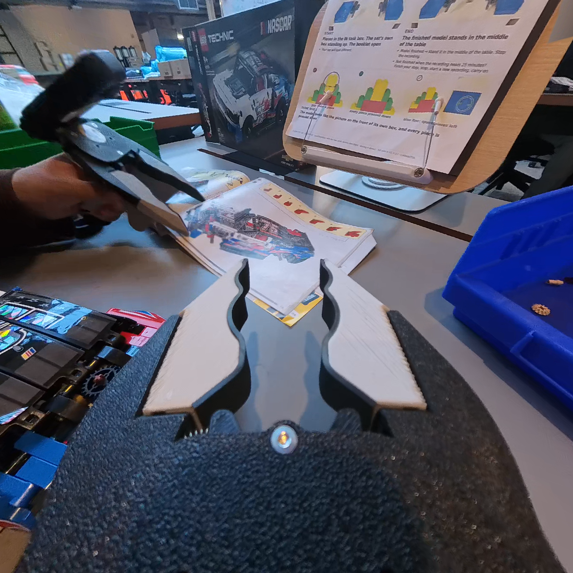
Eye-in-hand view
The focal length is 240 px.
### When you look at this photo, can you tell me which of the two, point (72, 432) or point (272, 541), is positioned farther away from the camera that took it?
Point (72, 432).

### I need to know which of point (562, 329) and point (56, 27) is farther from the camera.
Point (56, 27).

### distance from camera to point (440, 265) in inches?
11.4 inches.

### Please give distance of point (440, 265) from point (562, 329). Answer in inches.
4.5 inches.

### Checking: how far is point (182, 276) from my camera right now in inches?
11.4 inches.

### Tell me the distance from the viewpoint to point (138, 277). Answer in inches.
11.5 inches.

